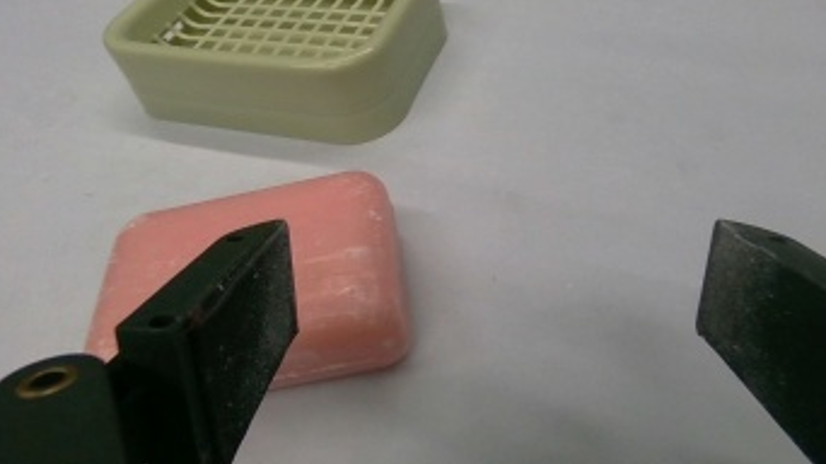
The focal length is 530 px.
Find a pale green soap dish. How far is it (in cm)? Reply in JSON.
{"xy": [281, 39], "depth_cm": 22.1}
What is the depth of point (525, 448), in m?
0.12
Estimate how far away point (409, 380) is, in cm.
13.8
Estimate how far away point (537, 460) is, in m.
0.12
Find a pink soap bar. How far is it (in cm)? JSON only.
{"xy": [334, 209], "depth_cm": 13.8}
